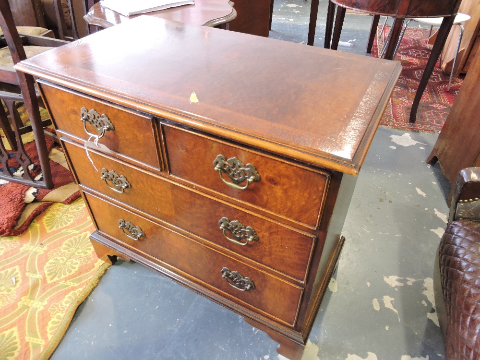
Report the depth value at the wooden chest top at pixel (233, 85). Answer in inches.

34.2

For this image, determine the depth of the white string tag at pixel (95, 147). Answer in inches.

38.3

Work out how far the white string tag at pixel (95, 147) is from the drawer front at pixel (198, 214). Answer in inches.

10.7

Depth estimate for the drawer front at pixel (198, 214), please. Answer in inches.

37.7

